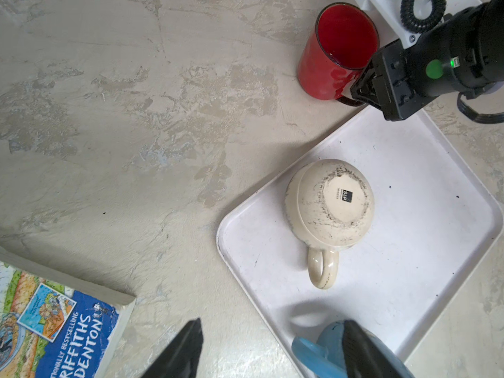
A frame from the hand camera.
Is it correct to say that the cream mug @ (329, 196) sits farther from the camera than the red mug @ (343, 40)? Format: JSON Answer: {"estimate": "no"}
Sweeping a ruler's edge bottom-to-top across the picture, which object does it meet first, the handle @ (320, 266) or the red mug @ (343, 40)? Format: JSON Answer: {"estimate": "the handle"}
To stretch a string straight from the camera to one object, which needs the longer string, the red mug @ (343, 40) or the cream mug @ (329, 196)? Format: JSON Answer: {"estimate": "the red mug"}
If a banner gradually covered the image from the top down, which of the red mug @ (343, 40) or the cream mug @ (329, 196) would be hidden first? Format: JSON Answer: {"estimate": "the red mug"}
